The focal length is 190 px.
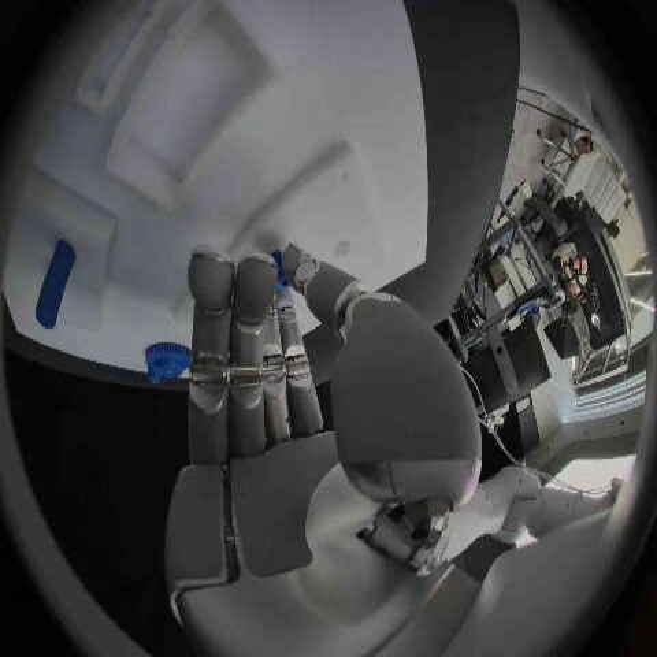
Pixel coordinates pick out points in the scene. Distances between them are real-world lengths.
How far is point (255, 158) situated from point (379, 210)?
0.306ft

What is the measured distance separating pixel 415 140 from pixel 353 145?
0.044 metres

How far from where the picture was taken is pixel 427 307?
0.355 meters

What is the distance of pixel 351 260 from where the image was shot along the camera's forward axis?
164 mm

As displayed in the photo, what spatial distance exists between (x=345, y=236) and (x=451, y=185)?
0.106m

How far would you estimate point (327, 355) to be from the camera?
0.410m

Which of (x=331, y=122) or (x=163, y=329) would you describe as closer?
(x=331, y=122)

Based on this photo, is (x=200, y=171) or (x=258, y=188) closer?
(x=200, y=171)

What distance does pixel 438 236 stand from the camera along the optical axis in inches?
6.87

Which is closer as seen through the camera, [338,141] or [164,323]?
[338,141]

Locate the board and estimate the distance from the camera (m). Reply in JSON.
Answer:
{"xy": [205, 152], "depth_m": 0.063}

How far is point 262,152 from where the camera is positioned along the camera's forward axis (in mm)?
74

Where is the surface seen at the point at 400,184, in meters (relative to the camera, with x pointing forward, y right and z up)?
(0.111, 0.056, 0.083)

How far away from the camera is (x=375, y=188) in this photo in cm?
11.0

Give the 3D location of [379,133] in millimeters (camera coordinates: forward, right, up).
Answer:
(81, 32, 90)

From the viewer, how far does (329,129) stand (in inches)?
2.92

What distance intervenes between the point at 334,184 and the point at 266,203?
43 millimetres

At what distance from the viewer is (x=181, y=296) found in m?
0.129
